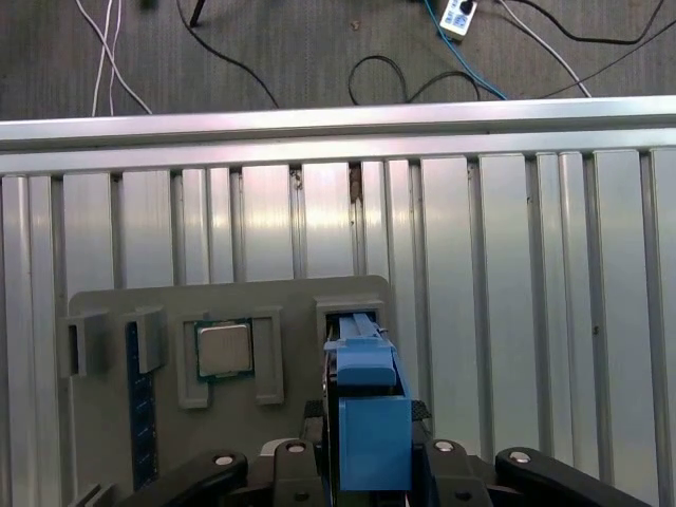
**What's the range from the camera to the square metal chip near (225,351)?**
0.259 m

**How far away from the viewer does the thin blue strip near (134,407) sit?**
0.244 m

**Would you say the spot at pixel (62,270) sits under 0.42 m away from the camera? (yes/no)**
yes

